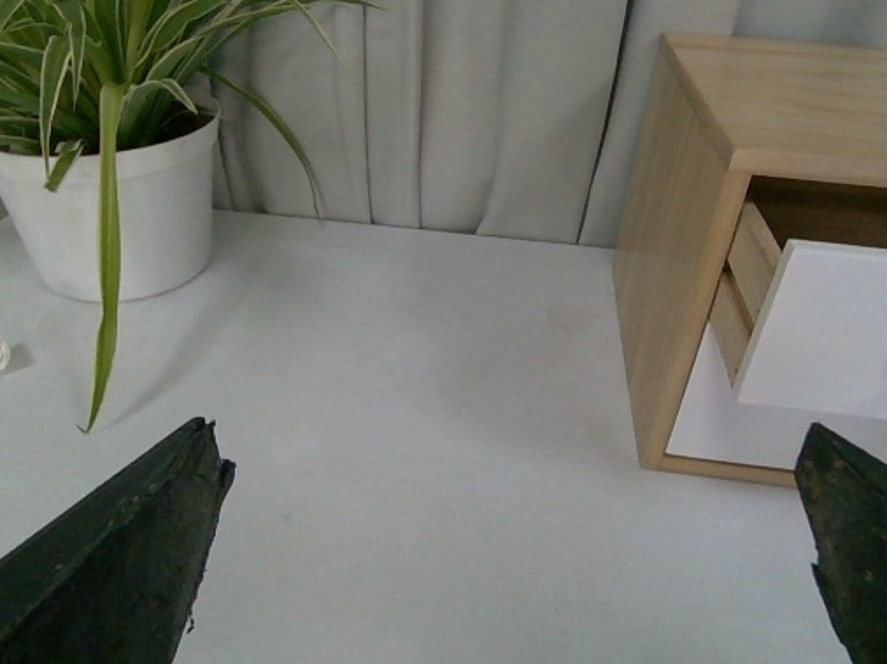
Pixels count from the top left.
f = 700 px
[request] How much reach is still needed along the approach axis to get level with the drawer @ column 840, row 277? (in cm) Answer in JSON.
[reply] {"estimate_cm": 16.0}
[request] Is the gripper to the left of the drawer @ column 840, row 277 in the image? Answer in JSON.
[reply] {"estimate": true}
